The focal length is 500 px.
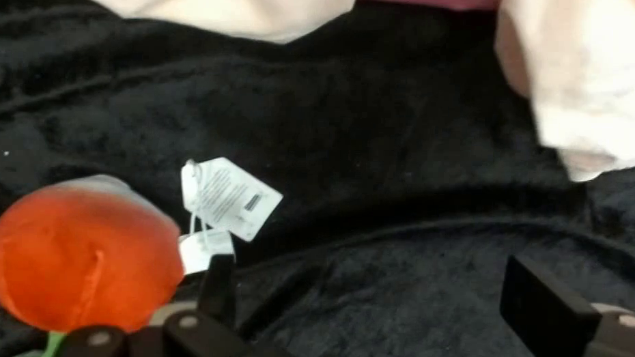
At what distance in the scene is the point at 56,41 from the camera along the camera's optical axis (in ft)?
0.744

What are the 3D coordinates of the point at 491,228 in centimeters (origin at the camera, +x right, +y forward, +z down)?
(10.5, 31.4, 3.1)

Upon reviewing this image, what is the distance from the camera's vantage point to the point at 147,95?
244 millimetres

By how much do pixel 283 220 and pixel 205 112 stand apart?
0.245 feet

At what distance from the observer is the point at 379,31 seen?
260 mm

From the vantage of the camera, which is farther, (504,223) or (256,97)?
(504,223)

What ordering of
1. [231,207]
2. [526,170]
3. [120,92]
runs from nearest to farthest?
[120,92] → [231,207] → [526,170]

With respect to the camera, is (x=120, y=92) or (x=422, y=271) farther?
(x=422, y=271)

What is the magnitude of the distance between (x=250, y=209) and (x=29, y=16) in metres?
0.141

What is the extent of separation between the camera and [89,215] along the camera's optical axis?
0.210 meters

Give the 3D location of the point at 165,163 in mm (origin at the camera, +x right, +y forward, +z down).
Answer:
(-79, 256, -8)

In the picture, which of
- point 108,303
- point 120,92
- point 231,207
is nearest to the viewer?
point 108,303

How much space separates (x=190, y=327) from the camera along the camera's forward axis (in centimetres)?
10.9

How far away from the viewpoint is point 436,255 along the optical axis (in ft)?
1.022

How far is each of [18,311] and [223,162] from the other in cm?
11.9

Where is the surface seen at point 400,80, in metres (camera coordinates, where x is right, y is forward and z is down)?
(0.043, 0.271, -0.051)

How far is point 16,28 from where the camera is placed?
22.1 cm

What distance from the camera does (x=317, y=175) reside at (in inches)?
10.92

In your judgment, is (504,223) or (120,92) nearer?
(120,92)

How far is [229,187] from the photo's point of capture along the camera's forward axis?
26.7 cm

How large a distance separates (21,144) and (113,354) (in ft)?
0.602

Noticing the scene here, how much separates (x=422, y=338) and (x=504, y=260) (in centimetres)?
7.2

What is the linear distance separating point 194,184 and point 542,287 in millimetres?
177
